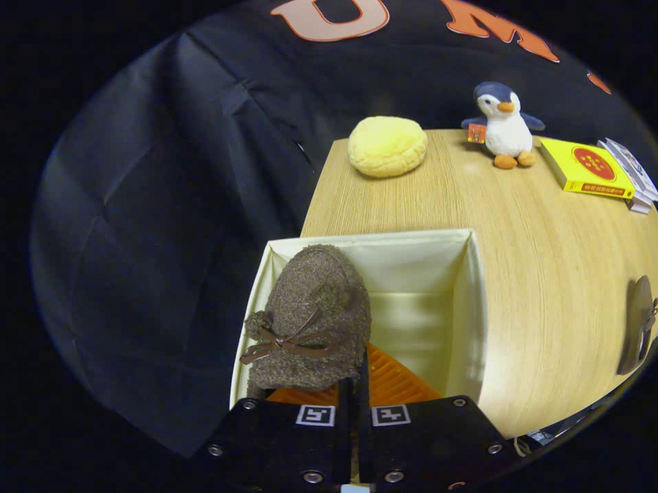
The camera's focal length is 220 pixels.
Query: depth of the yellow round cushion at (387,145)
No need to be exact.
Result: 37 cm
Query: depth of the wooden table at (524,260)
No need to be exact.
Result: 25 cm
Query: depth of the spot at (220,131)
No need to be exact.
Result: 64 cm
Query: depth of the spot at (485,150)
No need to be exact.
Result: 39 cm
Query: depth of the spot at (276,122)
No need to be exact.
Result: 71 cm
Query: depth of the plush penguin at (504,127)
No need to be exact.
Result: 29 cm
